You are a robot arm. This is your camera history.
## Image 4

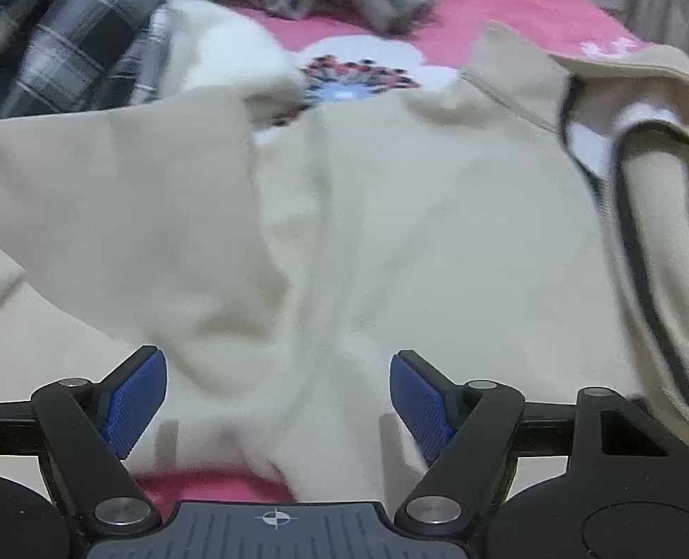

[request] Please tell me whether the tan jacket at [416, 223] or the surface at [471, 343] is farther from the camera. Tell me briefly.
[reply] The tan jacket at [416, 223], I'd say.
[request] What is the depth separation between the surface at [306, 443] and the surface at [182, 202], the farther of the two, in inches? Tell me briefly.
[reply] The surface at [182, 202] is farther by 1.6 in.
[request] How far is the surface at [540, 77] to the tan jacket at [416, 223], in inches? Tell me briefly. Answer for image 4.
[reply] Roughly 6.7 in.
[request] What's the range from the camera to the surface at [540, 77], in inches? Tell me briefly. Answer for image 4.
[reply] Roughly 13.7 in from the viewpoint.
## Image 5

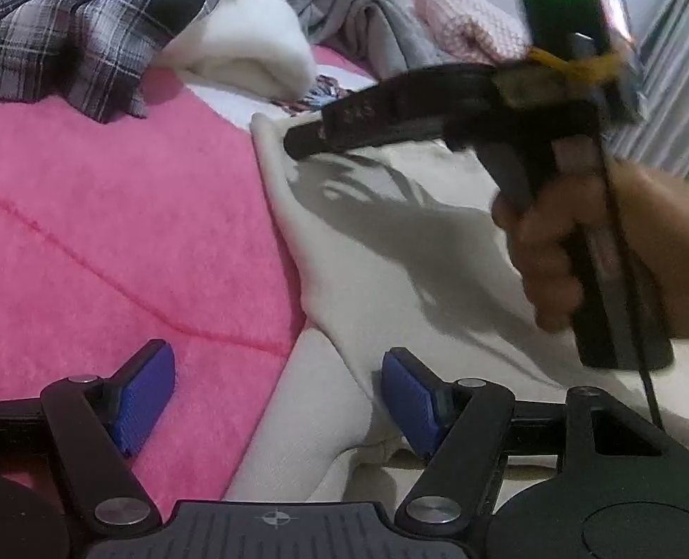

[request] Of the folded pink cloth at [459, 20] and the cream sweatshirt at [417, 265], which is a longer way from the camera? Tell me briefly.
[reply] I'd go with the folded pink cloth.
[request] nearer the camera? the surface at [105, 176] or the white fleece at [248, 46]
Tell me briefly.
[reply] Going with the surface at [105, 176].
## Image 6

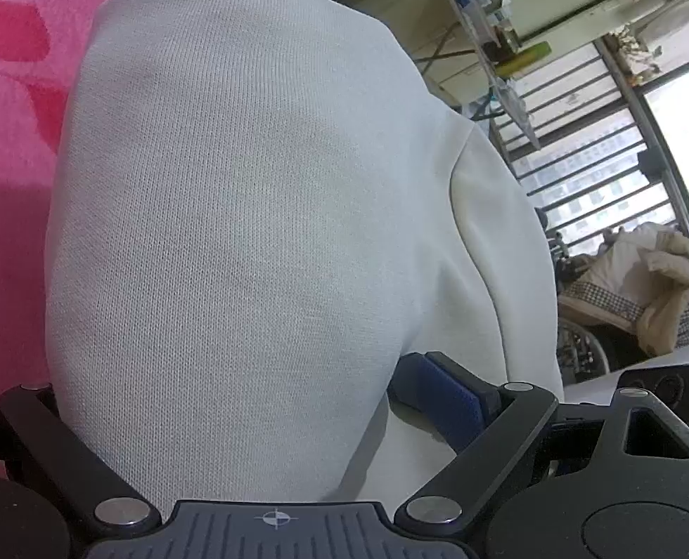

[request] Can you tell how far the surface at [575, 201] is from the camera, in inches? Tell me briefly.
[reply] It's about 112.9 in away.
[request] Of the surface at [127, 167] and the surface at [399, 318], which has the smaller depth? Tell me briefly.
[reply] It looks like the surface at [127, 167] is nearer.
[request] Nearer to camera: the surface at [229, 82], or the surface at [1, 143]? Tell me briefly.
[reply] That's the surface at [229, 82].
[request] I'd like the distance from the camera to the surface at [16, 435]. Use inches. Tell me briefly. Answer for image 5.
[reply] About 3.3 in.
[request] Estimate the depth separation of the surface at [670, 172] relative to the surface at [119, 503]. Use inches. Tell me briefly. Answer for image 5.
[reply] I'd say 56.7 in.
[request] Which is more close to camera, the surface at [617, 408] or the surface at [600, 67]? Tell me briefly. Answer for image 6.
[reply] It's the surface at [617, 408].
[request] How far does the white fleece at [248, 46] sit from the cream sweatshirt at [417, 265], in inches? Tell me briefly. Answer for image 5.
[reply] 7.2 in
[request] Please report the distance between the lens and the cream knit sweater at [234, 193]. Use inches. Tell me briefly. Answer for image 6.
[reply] Looks like 4.2 in.
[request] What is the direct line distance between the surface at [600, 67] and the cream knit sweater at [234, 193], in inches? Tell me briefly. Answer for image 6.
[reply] ~131.8 in
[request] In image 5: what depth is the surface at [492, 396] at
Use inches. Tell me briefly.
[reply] The camera is 4.0 in from the surface at [492, 396].
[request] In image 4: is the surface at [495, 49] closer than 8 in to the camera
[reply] No
